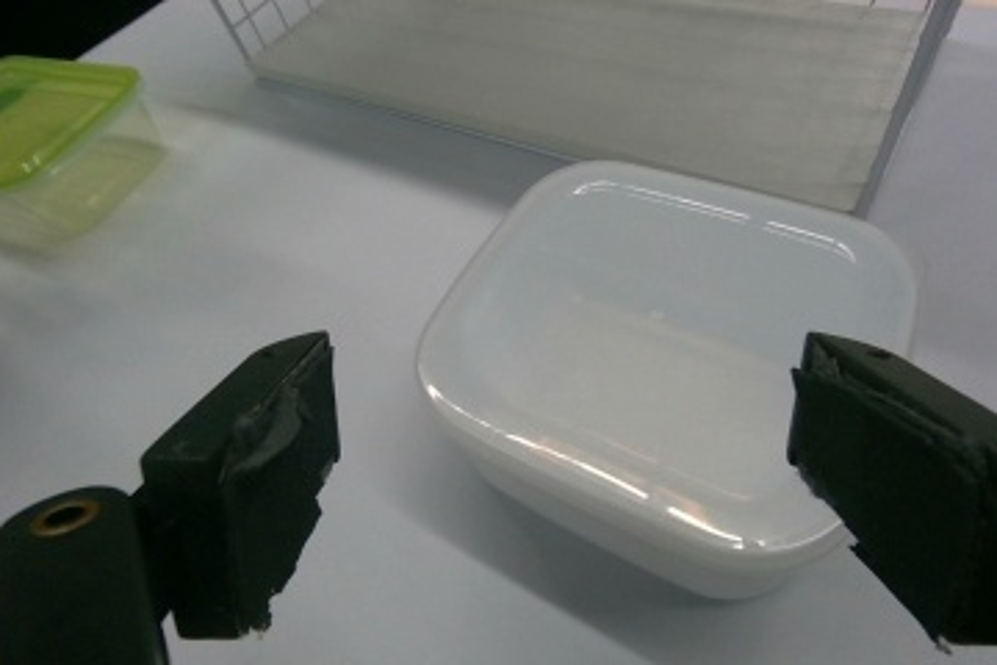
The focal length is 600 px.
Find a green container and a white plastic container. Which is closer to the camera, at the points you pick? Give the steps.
Green container: at (73, 153), depth ≈ 33.0 cm
White plastic container: at (641, 297), depth ≈ 24.1 cm
Depths: 24.1 < 33.0
Closer to the camera: white plastic container
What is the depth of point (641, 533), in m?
0.145
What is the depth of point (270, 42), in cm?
44.3
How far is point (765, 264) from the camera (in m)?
0.190
